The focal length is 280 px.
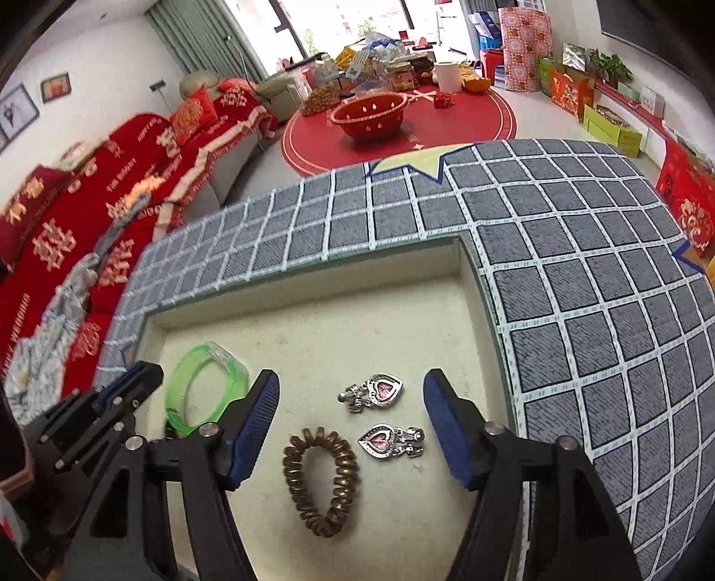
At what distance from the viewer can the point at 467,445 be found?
0.07 metres

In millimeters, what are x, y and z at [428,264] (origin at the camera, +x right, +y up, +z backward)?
(48, 25, -162)

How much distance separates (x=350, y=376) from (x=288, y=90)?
238.2cm

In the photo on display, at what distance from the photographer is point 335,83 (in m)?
0.78

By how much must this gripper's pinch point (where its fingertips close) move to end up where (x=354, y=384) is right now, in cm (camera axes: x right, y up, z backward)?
(0.2, -0.9, -2.4)

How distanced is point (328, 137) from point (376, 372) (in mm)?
678

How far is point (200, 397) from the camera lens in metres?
0.19

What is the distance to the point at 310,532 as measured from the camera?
11.6cm

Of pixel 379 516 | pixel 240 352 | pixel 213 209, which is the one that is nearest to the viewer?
pixel 379 516

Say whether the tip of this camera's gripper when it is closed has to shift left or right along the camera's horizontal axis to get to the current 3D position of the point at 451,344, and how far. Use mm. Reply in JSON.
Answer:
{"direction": "right", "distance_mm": 57}

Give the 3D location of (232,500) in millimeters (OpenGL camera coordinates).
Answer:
(-78, -130, -137)

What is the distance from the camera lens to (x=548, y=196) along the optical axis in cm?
17.6

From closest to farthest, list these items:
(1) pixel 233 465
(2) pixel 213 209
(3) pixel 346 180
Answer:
(1) pixel 233 465, (3) pixel 346 180, (2) pixel 213 209

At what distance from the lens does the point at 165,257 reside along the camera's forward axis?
0.34 metres

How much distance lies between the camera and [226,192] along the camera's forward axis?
53.22 inches

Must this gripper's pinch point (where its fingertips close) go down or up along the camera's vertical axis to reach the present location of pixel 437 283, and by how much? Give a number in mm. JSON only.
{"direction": "up", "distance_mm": 50}

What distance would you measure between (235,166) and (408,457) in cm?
176.2

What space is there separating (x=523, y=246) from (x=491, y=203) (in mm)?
51

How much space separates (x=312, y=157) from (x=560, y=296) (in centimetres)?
61.7

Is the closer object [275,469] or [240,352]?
[275,469]

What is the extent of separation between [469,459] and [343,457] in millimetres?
79

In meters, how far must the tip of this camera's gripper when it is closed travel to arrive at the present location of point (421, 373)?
0.04

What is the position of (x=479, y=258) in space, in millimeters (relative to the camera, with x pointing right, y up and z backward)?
(89, 32, -173)

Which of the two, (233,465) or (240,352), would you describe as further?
(240,352)

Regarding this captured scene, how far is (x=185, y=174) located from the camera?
1.03m

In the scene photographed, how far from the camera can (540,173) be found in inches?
7.54
